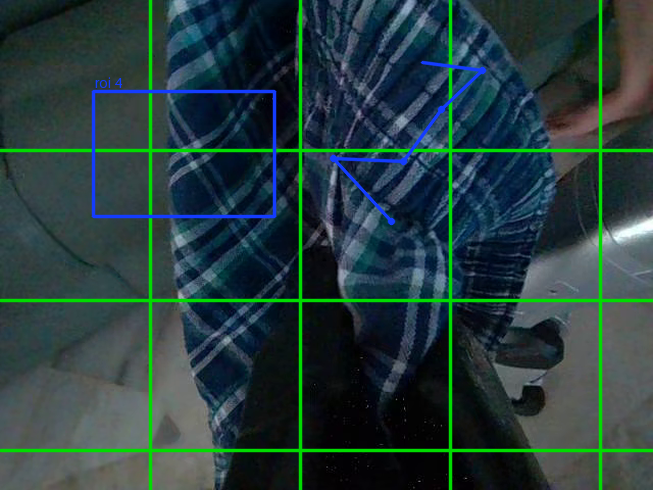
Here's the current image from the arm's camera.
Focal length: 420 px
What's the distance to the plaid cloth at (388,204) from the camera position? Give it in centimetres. about 6.5 cm
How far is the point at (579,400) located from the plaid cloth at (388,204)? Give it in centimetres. about 80.8 cm
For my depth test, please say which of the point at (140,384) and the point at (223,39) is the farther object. the point at (140,384)
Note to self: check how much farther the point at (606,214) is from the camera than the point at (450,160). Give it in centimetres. about 18.6 cm
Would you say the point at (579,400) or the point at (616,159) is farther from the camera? the point at (579,400)
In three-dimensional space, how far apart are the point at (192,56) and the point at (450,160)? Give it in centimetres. about 6.0 cm
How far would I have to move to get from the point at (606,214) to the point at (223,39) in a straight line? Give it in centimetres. about 25.6 cm
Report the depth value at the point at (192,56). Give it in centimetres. about 8.8 cm
